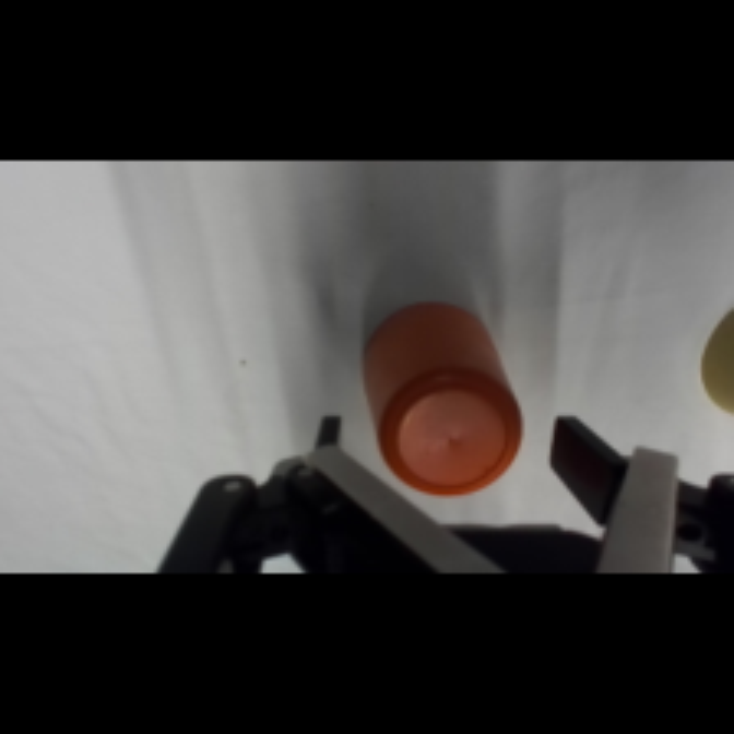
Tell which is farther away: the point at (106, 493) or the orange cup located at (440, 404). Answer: the point at (106, 493)
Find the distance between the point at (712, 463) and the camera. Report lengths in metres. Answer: 0.242 m
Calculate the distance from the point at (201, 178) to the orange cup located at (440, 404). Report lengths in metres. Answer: 0.166 m
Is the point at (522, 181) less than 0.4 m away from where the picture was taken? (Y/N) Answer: Y
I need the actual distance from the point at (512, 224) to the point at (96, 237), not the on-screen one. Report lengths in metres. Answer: 0.221 m
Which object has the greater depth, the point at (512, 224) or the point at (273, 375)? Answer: the point at (273, 375)
